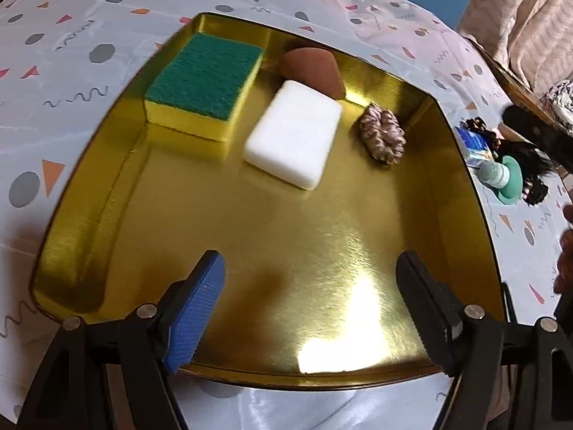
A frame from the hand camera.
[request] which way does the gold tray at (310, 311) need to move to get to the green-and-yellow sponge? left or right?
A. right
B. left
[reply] B. left
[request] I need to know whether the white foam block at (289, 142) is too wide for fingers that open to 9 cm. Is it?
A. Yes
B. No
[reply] B. No
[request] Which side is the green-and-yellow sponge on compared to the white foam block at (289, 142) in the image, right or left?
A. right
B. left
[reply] B. left
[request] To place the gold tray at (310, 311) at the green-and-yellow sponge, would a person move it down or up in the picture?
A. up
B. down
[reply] A. up
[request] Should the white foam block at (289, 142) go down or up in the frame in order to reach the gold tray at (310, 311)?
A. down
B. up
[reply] A. down
